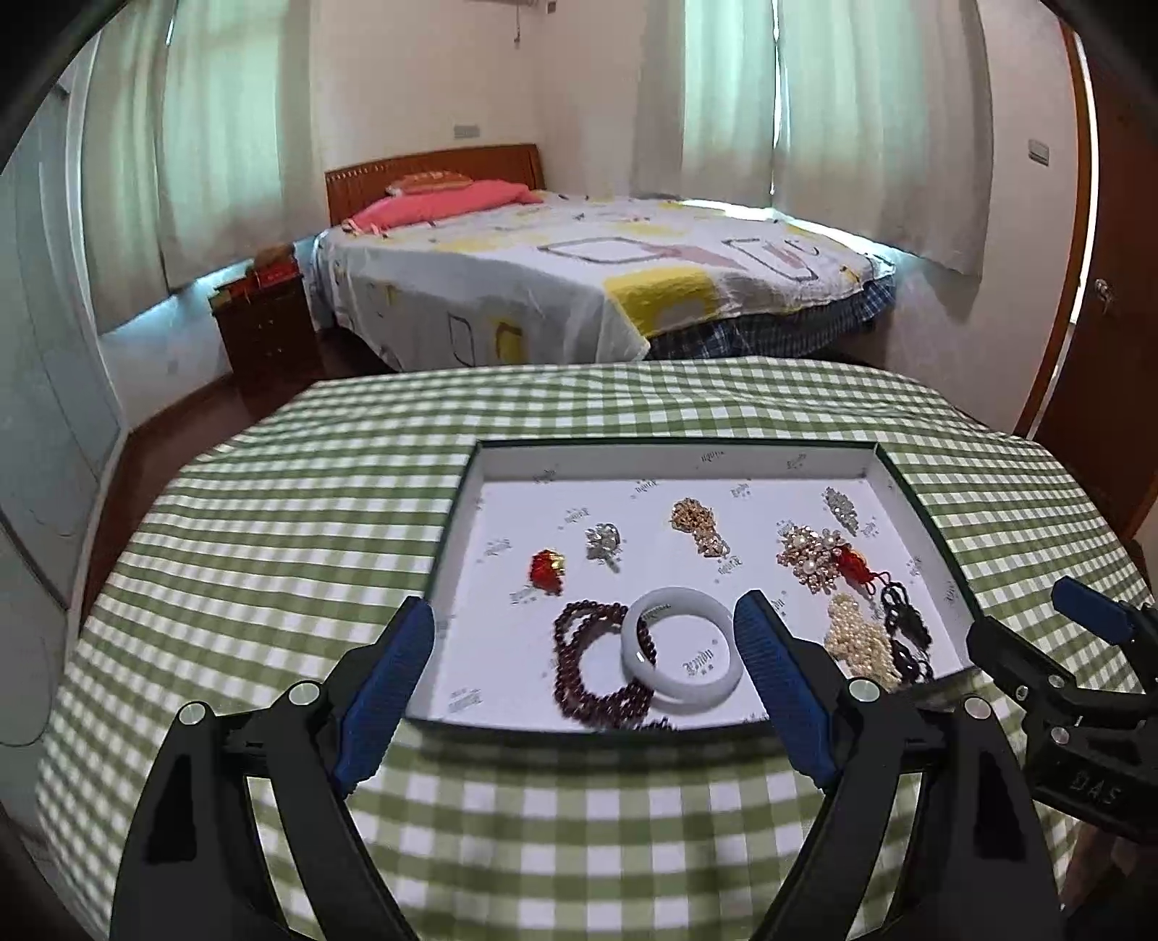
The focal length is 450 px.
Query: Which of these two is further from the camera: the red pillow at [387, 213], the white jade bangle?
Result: the red pillow
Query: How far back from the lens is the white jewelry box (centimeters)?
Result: 30.0 cm
